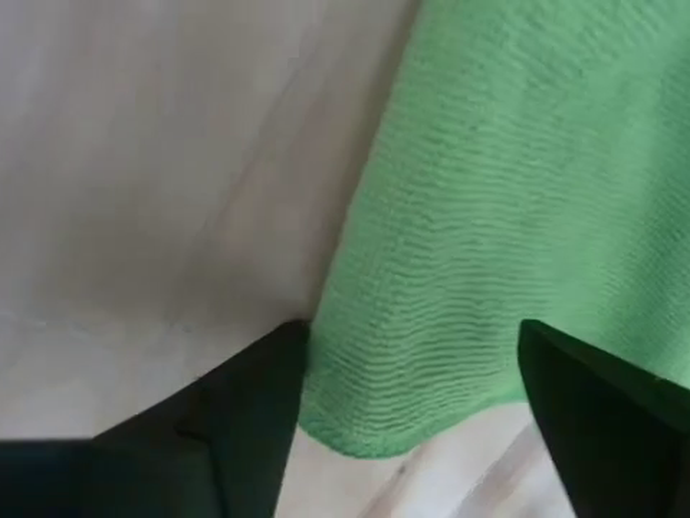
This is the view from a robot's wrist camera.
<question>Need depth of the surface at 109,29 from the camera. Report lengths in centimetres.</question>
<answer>6.7 centimetres.</answer>
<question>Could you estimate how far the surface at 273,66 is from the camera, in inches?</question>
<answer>3.0 inches.</answer>
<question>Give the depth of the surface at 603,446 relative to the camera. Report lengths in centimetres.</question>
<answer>7.2 centimetres.</answer>
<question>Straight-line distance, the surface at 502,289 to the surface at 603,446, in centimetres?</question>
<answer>6.0 centimetres.</answer>
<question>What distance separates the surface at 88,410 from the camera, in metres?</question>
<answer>0.095 metres.</answer>
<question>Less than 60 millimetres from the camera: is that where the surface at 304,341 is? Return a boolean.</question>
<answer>False</answer>
